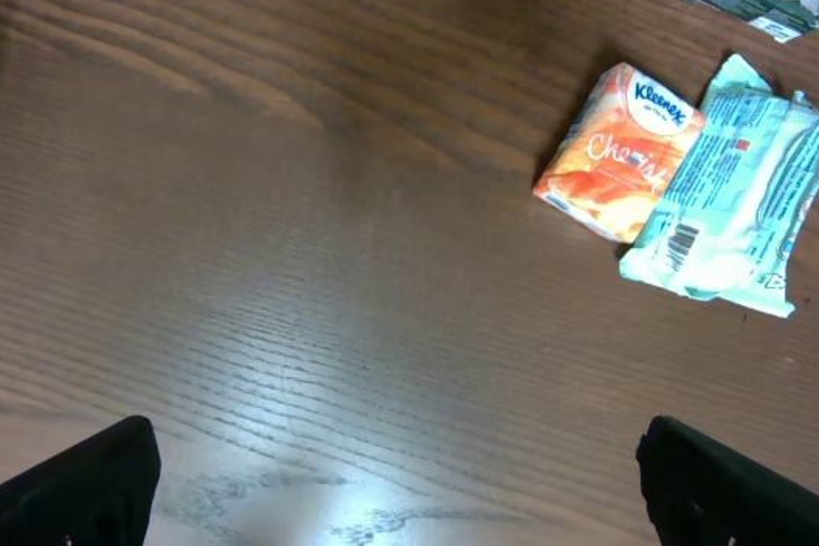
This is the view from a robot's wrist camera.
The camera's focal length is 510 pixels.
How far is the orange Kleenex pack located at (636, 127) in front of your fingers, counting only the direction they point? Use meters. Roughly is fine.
To be level with the orange Kleenex pack located at (636, 127), the gripper must still advance 0.17 m.
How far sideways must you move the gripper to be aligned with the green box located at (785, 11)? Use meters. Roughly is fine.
The lateral move that lines the hand up with the green box located at (785, 11) is 0.20 m right.
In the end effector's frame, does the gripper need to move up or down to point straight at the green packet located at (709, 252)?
In the gripper's own frame, the vertical direction toward the green packet located at (709, 252) is down.
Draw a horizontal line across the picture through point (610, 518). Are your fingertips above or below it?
The fingertips appear above point (610, 518) in the picture.
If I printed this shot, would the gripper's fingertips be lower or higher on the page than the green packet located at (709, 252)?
In the shot, the gripper's fingertips appear lower than the green packet located at (709, 252).
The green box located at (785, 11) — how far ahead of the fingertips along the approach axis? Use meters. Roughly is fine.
To be level with the green box located at (785, 11), the gripper must still advance 0.21 m.
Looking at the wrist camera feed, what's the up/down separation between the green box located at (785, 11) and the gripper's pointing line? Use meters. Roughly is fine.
Viewed through the wrist-mounted camera, the green box located at (785, 11) is displaced vertically from the gripper's boresight by 0.08 m up.
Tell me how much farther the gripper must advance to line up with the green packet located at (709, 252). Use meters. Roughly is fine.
Measured along the approach axis, the fingertips are short of the green packet located at (709, 252) by 0.16 m.
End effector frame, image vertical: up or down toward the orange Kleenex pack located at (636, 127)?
Going by the hand-eye camera, the hand must shift toward the orange Kleenex pack located at (636, 127) up.
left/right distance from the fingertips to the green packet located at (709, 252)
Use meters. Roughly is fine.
The left/right gap between the gripper fingers and the green packet located at (709, 252) measures 0.16 m right.
